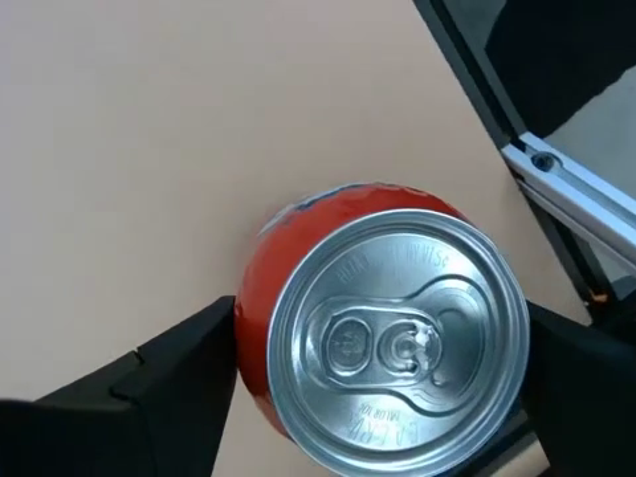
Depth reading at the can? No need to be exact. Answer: 9 cm
